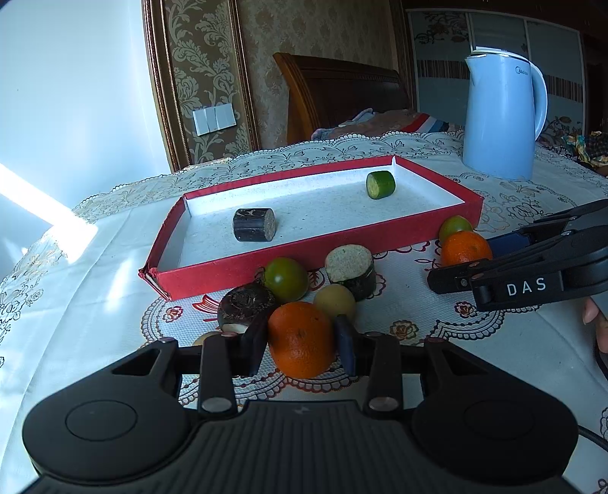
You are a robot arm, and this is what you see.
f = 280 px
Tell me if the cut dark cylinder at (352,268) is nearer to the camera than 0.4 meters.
yes
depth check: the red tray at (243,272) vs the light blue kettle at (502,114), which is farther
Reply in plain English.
Depth comparison of the red tray at (243,272) and the light blue kettle at (502,114): the farther is the light blue kettle.
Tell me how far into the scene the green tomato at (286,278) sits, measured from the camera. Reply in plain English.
The camera is separated from the green tomato at (286,278) by 0.194 meters.
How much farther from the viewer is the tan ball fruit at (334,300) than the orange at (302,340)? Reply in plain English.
The tan ball fruit at (334,300) sits deeper in the scene than the orange at (302,340), by 0.046 meters.
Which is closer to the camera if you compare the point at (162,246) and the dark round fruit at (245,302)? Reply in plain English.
Looking at the point at (162,246) and the dark round fruit at (245,302), the camera sits closer to the dark round fruit at (245,302).
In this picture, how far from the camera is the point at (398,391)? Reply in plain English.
Relative to the camera, the point at (398,391) sits at a depth of 0.065 meters.
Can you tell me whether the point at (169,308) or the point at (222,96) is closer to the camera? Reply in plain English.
Of the point at (169,308) and the point at (222,96), the lower depth value goes to the point at (169,308).
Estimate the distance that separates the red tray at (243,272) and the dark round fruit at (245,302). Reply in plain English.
The 3D distance between the red tray at (243,272) and the dark round fruit at (245,302) comes to 0.038 meters.
